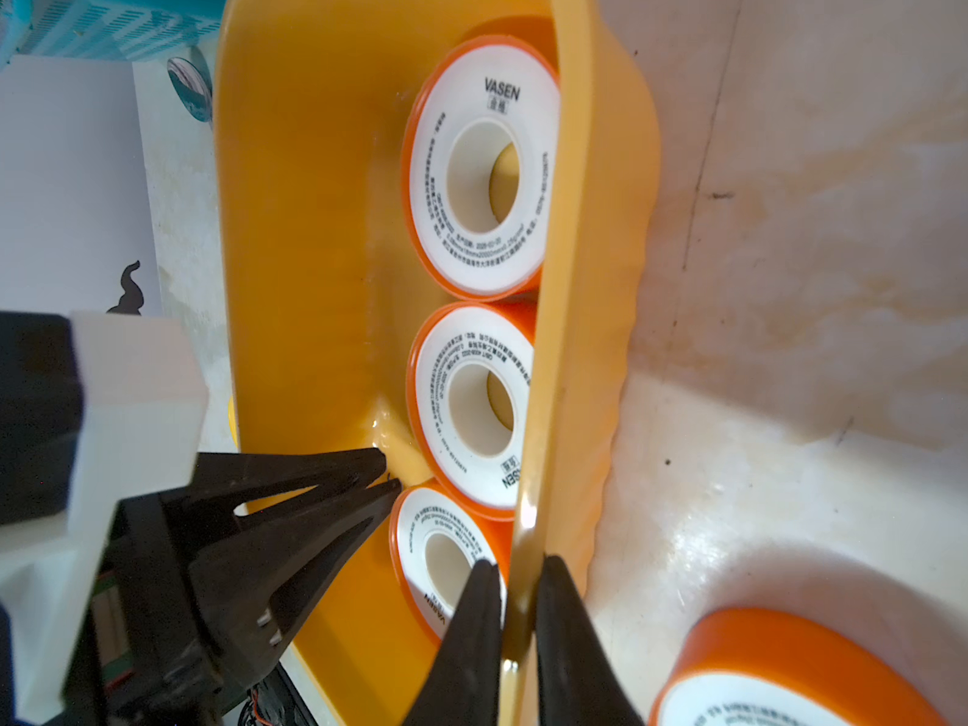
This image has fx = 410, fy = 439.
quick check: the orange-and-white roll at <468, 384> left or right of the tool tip Left.
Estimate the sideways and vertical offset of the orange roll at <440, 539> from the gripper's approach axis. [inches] Left 1.3 inches; down 2.2 inches.
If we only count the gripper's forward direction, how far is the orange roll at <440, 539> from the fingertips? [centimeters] 5.8 centimeters.
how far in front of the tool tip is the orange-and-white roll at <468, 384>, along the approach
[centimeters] 7.0 centimeters.
